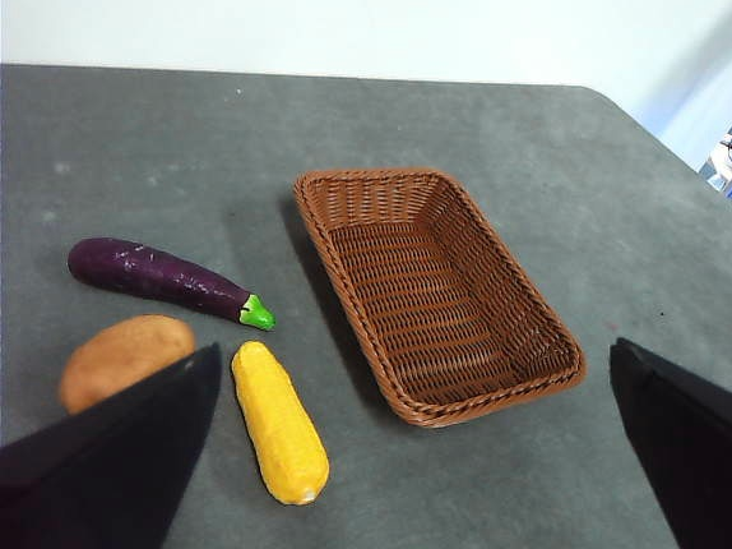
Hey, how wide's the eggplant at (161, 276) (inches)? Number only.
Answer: 1.5
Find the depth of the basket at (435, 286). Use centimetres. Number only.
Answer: 60.4
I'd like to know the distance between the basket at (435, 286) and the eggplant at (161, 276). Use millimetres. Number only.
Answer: 263
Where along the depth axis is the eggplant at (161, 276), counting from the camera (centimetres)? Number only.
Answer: 47.2
